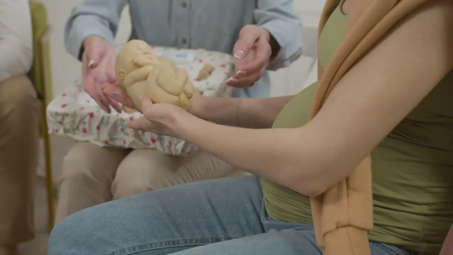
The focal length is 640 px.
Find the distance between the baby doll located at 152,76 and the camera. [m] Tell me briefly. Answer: 1.11 m, roughly.
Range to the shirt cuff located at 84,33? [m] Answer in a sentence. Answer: I'd say 1.39 m.
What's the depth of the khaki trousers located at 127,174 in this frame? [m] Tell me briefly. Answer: Around 1.30 m.
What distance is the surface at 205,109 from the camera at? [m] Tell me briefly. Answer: Around 1.20 m.
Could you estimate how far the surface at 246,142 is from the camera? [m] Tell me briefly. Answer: Approximately 0.96 m.
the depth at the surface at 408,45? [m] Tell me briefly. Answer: 0.85 m.
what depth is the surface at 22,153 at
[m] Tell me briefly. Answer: Estimated at 1.53 m.
